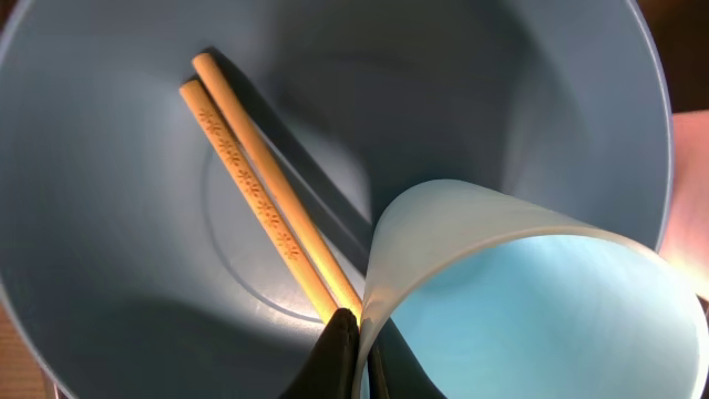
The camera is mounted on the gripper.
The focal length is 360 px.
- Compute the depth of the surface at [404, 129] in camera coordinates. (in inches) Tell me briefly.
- From where the picture was taken, the surface at [404, 129] is about 5.8 in away.
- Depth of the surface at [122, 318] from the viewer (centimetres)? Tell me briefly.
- In camera coordinates, the surface at [122, 318] has a depth of 12.7 cm.
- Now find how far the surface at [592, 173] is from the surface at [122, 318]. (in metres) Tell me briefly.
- The straight-line distance between the surface at [122, 318] and the surface at [592, 173] is 0.177 m.
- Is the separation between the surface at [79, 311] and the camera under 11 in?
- Yes
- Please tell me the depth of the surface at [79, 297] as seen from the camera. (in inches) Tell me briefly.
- The camera is separated from the surface at [79, 297] by 4.6 in.
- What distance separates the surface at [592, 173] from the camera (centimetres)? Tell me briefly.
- In this image, the depth of the surface at [592, 173] is roughly 13.1 cm.
